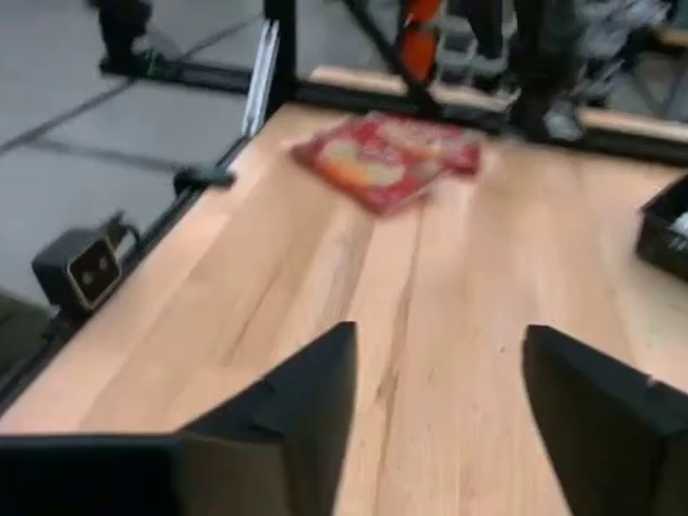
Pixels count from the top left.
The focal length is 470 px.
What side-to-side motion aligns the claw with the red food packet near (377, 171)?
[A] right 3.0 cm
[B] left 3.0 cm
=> [B] left 3.0 cm
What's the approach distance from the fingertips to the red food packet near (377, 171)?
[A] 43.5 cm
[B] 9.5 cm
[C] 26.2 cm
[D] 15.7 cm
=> [A] 43.5 cm
